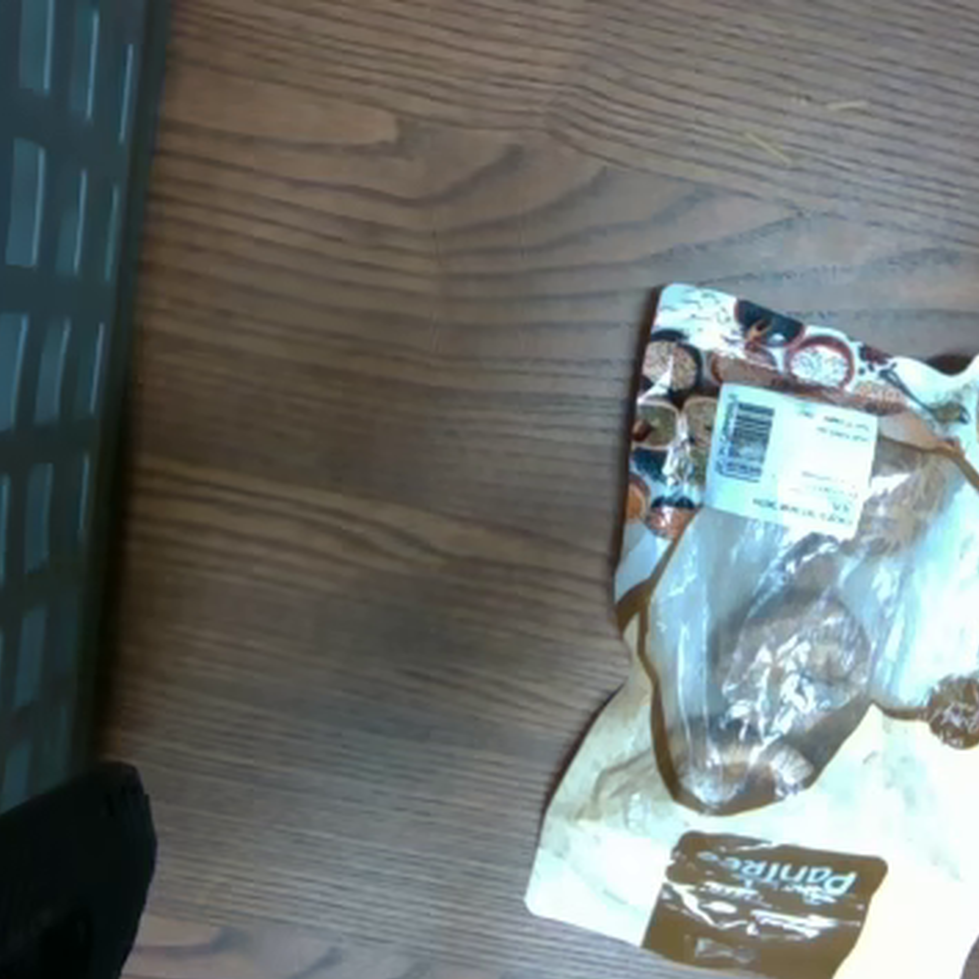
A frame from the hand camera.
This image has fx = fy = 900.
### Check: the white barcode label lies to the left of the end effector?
no

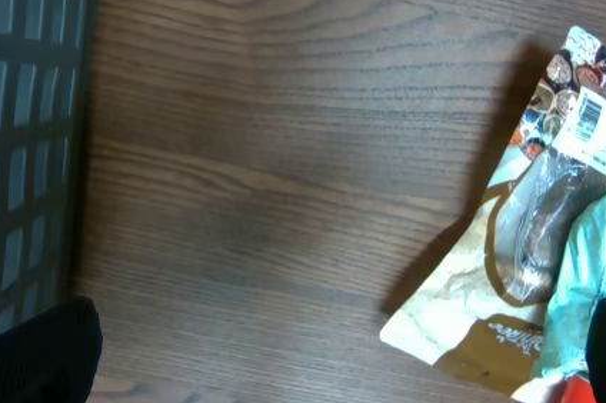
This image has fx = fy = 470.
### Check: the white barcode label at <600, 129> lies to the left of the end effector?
no

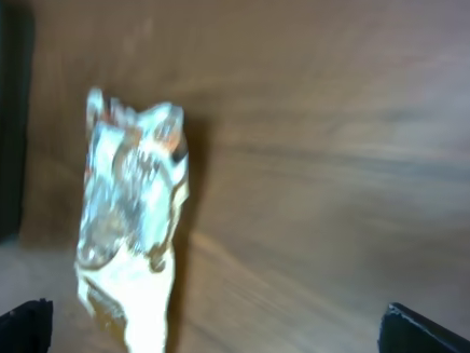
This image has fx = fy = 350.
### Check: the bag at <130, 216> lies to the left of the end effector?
yes

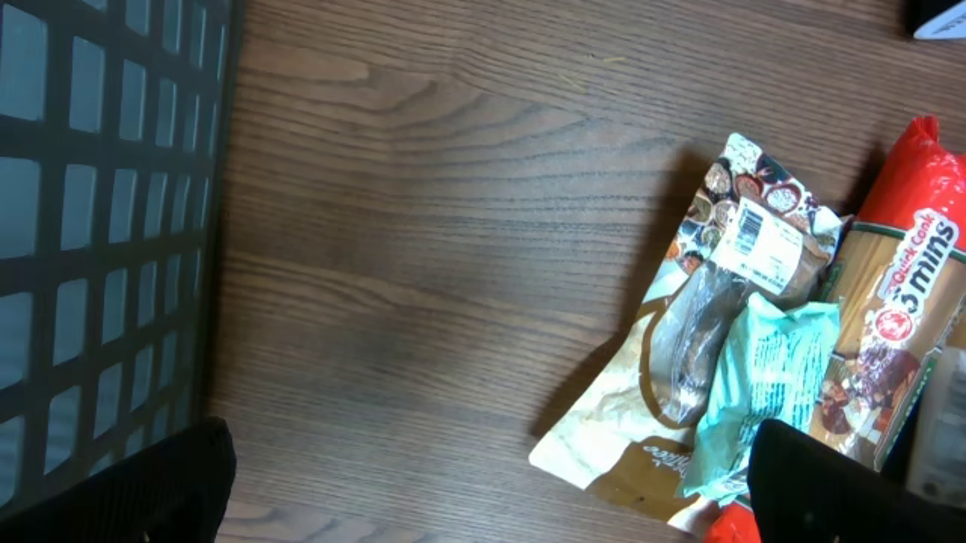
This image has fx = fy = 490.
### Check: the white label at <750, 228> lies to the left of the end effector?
no

